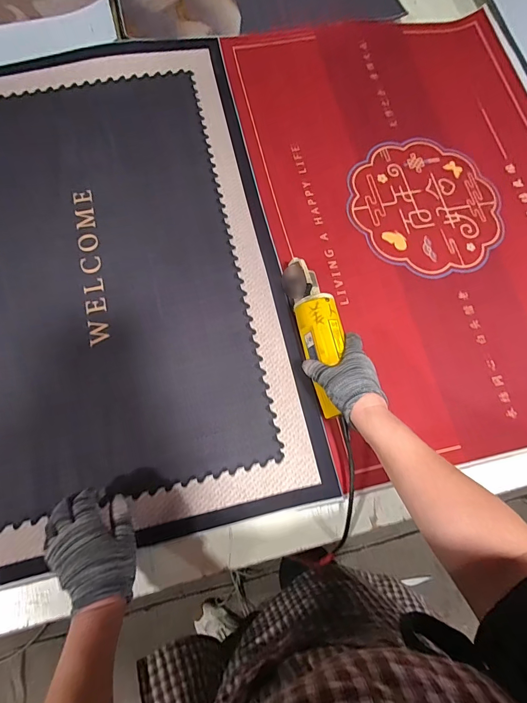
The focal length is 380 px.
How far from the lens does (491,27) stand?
31.01 inches

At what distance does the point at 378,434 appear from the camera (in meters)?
0.429

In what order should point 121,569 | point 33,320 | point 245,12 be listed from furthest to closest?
point 245,12 → point 33,320 → point 121,569

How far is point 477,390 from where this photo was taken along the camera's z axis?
1.948ft

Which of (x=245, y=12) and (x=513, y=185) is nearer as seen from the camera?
(x=513, y=185)

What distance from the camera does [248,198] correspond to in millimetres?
664

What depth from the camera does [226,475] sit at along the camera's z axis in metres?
0.539

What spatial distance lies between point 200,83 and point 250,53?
0.403 feet

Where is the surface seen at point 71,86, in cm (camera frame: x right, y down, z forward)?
(-36.1, -49.8, 71.6)

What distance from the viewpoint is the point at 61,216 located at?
641 millimetres

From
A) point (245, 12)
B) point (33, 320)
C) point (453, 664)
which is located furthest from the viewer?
point (245, 12)

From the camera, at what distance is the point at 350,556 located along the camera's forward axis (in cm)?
122.8

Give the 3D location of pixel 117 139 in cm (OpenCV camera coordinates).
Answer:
(-26.3, -38.1, 68.6)

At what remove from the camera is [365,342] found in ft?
2.011

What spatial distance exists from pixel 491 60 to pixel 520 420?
0.723 m

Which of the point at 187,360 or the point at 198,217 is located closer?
the point at 187,360

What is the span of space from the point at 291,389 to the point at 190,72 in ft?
2.103

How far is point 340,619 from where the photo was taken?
52.9 centimetres

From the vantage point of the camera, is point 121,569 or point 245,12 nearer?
point 121,569

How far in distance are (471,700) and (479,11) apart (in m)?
1.137

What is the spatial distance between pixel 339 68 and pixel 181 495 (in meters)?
0.827

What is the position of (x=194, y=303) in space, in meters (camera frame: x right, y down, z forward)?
(-0.110, -0.076, 0.605)

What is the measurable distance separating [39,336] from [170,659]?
53.9cm
